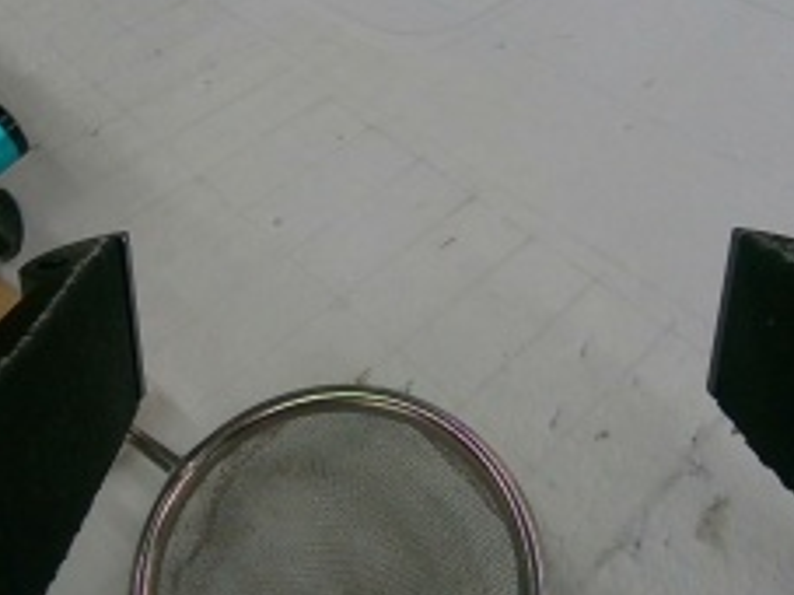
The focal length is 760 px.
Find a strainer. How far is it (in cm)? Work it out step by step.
Position in the image: (337, 544)
Endpoints: (148, 525), (533, 525)
Span in the image = 533 - 148 = 385 px
True span: about 7.2 cm
Distance from the camera = focal length * true span / span in the image = 760 * 7.2 / 385 = 14.2 cm
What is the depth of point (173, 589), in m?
0.14
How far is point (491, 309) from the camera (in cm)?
17.7
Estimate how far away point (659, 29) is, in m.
0.24
